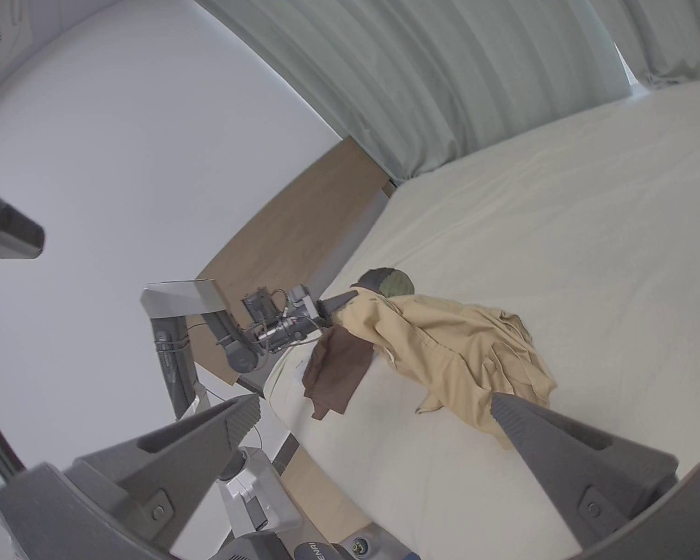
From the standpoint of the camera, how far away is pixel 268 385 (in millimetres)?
938

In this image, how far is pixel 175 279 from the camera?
0.920 meters

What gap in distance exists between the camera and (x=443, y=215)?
851 mm

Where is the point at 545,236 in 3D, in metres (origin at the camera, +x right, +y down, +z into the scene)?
(0.444, -0.100, 0.439)

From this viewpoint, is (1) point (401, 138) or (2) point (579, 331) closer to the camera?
(2) point (579, 331)

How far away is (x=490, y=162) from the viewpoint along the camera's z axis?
87.5 cm

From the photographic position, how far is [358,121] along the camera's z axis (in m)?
1.326

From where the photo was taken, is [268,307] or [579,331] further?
[268,307]

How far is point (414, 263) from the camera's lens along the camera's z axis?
30.52 inches

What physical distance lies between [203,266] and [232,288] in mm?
168

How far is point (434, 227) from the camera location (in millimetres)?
831

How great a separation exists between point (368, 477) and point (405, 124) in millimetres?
1517

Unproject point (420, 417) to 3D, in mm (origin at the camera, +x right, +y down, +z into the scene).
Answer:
(129, 260, 402)

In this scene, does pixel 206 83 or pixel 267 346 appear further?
pixel 206 83

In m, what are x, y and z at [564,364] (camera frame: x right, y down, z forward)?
(0.322, 0.131, 0.269)

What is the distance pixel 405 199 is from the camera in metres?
1.259

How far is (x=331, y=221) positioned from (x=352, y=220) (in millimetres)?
131

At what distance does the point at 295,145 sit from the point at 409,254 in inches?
38.93

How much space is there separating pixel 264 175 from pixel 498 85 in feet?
4.015

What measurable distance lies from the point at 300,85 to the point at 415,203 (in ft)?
3.481

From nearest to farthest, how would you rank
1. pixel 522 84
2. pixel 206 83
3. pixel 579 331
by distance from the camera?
pixel 579 331, pixel 522 84, pixel 206 83

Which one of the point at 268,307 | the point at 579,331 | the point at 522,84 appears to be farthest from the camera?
the point at 522,84

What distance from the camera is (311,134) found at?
134.1 centimetres
